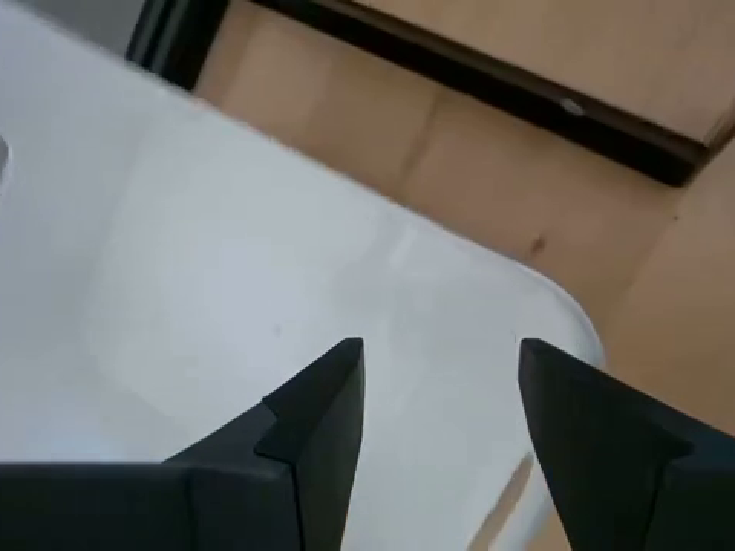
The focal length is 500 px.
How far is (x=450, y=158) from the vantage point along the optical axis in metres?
0.184

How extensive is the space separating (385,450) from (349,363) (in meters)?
0.112

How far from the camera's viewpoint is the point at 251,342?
8.51 inches

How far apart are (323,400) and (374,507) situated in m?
0.137

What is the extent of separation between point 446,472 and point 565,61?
0.152 metres

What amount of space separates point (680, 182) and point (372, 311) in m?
0.114

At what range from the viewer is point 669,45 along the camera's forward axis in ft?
0.500

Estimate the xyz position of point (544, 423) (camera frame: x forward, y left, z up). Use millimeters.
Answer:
(90, -33, -28)

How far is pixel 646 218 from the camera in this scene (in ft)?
0.498

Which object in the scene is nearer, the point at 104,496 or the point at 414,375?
the point at 104,496

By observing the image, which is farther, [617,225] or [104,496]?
[617,225]

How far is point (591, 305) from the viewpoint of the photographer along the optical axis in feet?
0.514

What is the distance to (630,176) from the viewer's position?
0.514 feet

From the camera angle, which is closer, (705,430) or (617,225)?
(705,430)

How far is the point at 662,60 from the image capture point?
0.503 ft

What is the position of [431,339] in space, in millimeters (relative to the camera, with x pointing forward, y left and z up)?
(184, -24, -24)

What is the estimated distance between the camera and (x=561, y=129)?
166 millimetres
